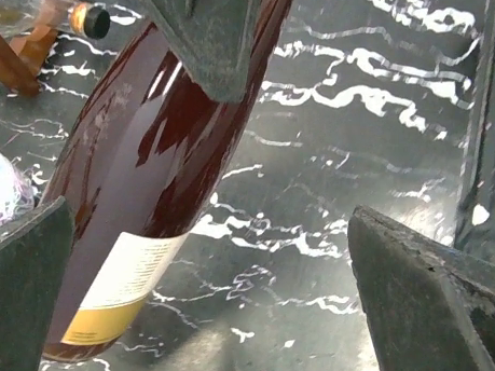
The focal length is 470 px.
Q1. Does the claw lie to the right of the bottle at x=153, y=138 here?
A) No B) Yes
A1. B) Yes

Q2. For the bottle to reach the black cap at x=96, y=23, which vertical direction in the image does it need to move?
A) down B) up
A2. B) up

Q3. Tell me if the gripper is on the right or left side of the black cap at x=96, y=23 as shown in the photo.
A) left B) right
A3. B) right

Q4. Along the camera's depth axis, is the black cap at x=96, y=23 closer or farther than the bottle?
A) farther B) closer
A4. A) farther

